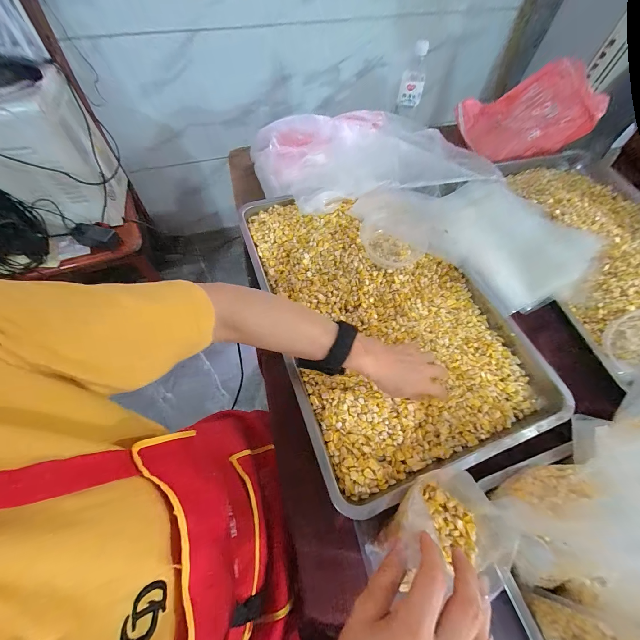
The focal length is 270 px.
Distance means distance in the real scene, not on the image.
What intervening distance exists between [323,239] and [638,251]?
0.63 meters

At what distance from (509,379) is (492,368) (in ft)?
0.10

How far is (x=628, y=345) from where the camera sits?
0.48 m

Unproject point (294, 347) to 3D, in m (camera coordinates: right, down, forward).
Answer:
(-0.030, 0.032, 0.316)

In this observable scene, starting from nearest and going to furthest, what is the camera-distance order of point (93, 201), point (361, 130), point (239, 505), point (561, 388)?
point (239, 505) < point (561, 388) < point (361, 130) < point (93, 201)

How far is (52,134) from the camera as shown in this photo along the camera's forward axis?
2.186 feet

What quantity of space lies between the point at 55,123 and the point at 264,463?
3.078 feet

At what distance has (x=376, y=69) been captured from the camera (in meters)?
1.14

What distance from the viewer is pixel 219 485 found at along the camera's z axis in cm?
35.3

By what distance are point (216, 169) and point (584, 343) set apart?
4.384 feet

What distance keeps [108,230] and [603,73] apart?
1859 millimetres

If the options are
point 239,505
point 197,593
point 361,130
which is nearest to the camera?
point 197,593

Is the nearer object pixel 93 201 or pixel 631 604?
pixel 631 604

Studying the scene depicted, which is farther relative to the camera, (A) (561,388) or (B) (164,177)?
(B) (164,177)

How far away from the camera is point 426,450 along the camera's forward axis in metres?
0.39

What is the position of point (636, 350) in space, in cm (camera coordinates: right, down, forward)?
(56.6, 5.4, 48.1)

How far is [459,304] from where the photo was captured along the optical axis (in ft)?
1.66

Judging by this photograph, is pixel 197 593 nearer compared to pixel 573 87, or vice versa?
pixel 197 593

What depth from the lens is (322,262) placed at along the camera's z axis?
1.663ft

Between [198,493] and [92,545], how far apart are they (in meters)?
0.18

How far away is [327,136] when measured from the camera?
60.3 cm

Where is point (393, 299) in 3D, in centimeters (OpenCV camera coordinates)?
(13.3, -3.6, 48.7)

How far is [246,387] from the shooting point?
1.03 metres
